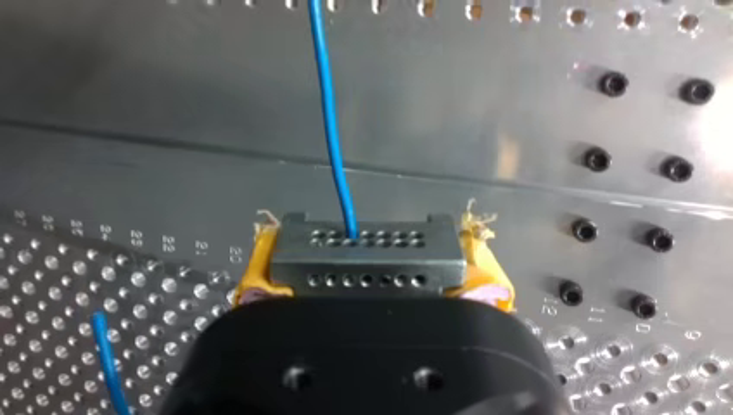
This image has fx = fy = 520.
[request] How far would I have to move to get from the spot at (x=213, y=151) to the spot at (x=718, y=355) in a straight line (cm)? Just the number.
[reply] 25.2
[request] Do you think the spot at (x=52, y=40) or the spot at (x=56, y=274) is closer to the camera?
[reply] spot at (x=52, y=40)
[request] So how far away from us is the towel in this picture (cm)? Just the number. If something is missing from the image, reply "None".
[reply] None
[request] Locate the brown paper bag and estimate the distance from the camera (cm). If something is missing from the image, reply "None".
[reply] None
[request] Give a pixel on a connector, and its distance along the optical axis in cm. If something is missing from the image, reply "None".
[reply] (x=367, y=251), 11.9 cm
